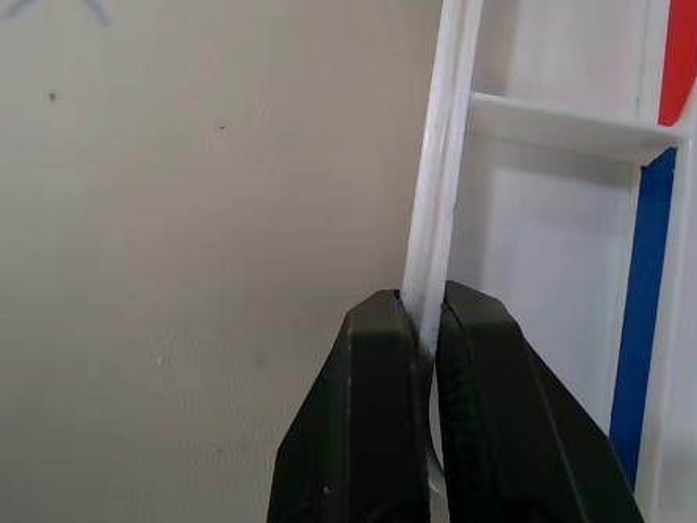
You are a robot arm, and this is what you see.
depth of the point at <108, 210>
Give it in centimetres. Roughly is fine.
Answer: 11
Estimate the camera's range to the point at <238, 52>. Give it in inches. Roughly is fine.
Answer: 4
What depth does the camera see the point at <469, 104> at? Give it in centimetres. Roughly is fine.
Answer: 10
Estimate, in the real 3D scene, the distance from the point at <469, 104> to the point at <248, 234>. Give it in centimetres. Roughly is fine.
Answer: 4
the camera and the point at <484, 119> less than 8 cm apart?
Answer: No.
